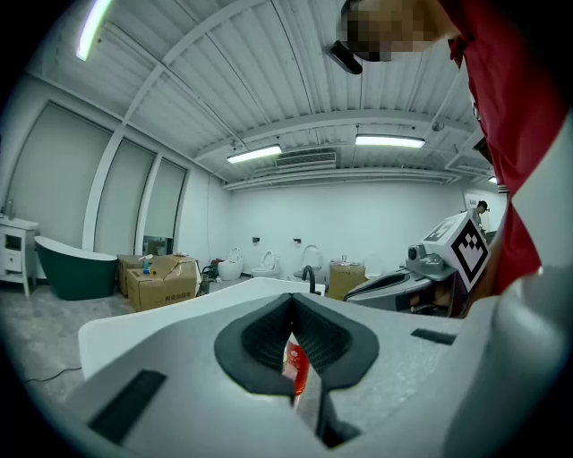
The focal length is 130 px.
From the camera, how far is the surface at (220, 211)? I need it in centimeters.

382.3 centimeters

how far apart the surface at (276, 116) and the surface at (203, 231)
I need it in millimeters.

3135 millimeters

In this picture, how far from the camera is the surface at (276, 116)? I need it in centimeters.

186.5 centimeters

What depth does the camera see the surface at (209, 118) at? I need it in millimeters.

1791 millimeters

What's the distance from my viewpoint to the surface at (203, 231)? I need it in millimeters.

3254 millimeters

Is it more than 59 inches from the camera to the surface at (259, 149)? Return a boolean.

true

